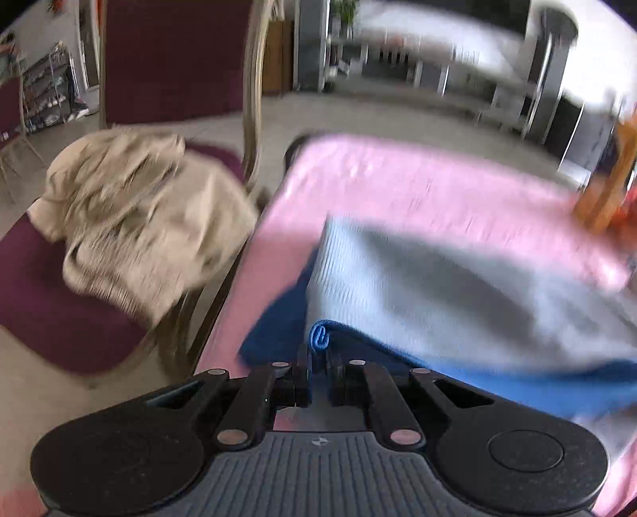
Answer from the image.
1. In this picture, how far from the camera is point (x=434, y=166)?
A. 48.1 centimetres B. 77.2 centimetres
A
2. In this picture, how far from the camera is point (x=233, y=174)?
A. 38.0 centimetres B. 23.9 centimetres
A
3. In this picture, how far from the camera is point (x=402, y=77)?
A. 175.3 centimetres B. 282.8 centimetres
A
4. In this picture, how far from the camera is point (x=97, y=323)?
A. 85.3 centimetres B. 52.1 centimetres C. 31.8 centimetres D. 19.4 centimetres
D
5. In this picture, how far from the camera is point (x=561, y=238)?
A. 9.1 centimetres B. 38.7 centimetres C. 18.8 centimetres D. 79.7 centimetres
B
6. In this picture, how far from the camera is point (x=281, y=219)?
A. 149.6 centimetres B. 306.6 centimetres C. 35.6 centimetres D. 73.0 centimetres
C
